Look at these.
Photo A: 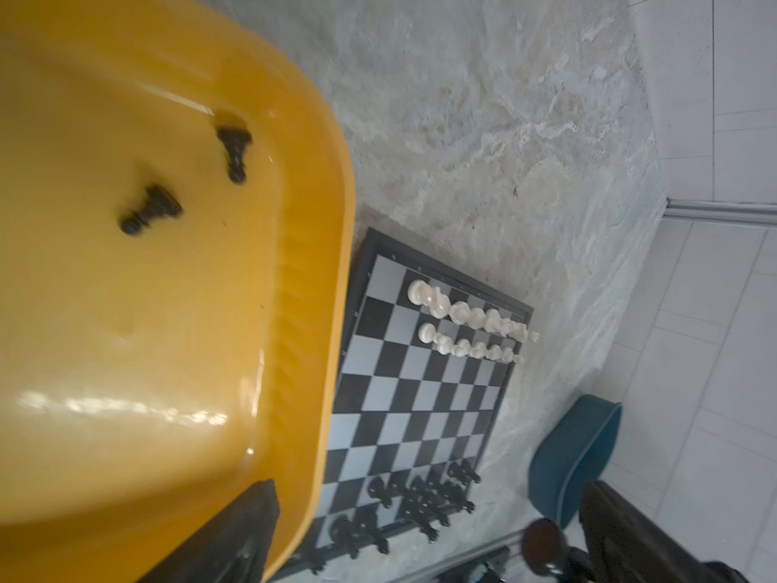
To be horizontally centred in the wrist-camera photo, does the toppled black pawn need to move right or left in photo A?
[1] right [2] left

[1] right

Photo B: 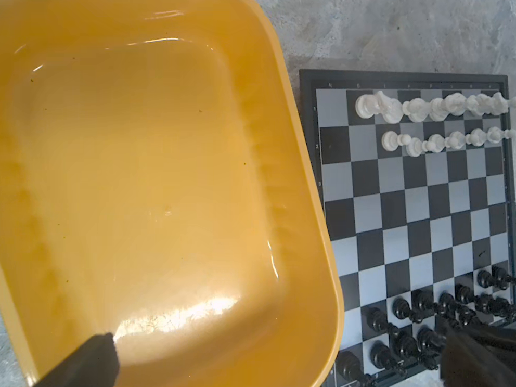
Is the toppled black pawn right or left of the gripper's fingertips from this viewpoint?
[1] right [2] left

[1] right

